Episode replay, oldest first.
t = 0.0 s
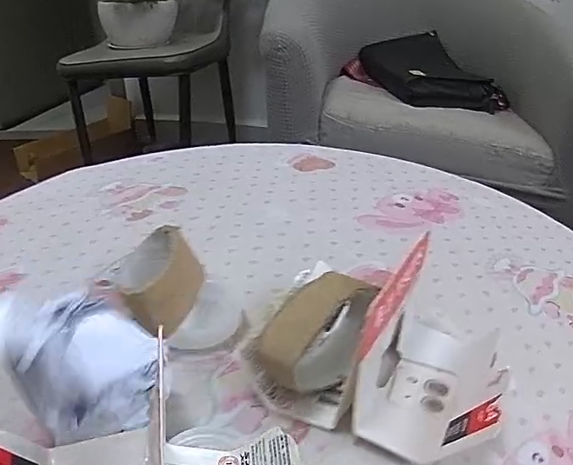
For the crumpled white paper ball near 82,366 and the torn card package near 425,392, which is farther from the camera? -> torn card package
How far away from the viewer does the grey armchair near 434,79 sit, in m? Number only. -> 1.149
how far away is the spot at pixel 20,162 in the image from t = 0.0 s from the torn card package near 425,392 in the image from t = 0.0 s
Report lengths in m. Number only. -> 1.849
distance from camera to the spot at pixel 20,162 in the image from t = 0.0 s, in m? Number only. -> 1.728
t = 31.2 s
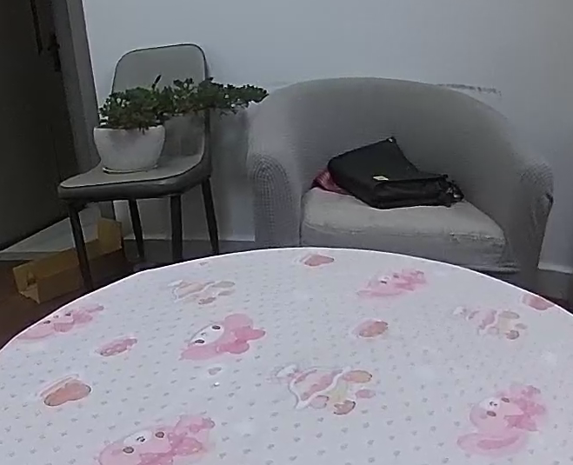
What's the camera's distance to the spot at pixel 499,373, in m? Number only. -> 0.324
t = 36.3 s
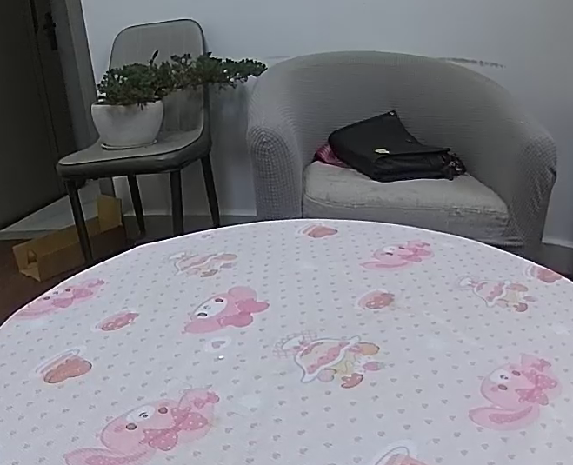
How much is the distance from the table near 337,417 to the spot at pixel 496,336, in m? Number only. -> 0.139
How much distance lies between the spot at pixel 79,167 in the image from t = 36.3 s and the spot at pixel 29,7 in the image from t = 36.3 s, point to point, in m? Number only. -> 1.697
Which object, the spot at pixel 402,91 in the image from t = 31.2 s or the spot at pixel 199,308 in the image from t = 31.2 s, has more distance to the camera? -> spot at pixel 402,91 in the image from t = 31.2 s
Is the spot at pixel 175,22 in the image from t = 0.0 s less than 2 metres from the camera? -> Yes.
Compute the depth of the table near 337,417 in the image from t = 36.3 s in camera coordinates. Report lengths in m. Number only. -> 0.257
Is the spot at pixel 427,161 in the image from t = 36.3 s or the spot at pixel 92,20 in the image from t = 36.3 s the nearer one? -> spot at pixel 427,161 in the image from t = 36.3 s
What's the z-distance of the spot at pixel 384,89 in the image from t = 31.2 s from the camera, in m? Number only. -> 1.622
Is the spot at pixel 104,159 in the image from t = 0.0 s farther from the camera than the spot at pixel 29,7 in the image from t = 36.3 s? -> No.
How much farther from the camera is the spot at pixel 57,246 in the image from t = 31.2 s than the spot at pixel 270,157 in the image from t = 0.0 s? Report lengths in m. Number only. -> 1.960
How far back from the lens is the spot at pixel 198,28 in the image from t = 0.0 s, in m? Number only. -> 1.504
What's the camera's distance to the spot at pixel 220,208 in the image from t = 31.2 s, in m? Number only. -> 1.922
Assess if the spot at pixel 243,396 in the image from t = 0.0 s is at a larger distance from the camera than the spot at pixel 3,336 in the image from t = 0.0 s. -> Yes.
